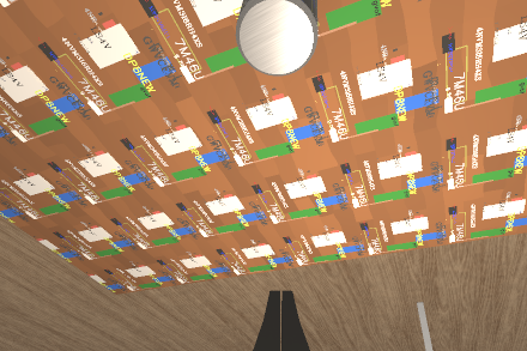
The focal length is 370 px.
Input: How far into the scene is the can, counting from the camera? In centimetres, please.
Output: 31
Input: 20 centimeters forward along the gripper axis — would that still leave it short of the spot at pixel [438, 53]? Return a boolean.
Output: true
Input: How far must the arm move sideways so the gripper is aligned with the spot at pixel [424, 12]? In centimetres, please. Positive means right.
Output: +16
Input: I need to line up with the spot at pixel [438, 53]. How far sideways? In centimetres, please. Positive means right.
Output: +19
